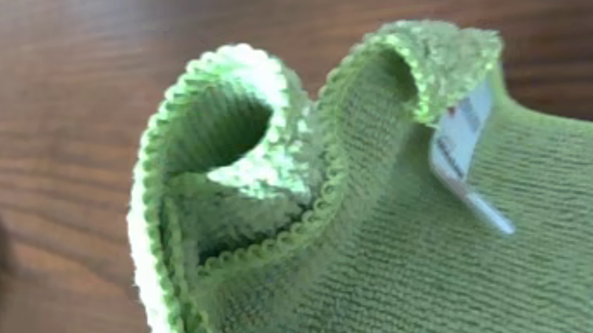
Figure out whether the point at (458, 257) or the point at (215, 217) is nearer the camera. the point at (215, 217)
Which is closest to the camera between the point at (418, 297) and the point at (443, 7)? the point at (418, 297)
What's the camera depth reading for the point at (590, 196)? 5.7 in
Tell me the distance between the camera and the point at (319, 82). 8.8 in
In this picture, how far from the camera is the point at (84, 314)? 10.1 in
